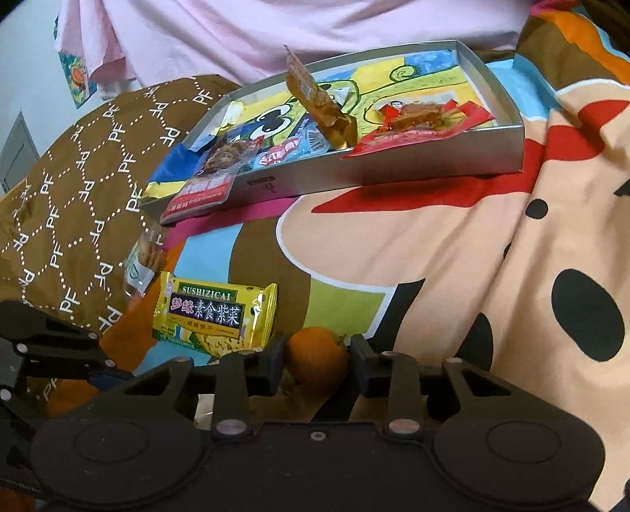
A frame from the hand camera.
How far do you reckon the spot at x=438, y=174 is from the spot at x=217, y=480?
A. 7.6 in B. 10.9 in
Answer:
A
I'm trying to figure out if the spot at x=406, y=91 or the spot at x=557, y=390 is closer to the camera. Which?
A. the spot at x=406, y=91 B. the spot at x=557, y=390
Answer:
B
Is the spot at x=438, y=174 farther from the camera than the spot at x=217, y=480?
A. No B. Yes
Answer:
B
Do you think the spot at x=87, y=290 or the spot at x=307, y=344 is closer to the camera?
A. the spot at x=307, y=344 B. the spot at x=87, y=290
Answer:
A
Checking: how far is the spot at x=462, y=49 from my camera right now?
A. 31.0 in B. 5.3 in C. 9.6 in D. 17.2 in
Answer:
C
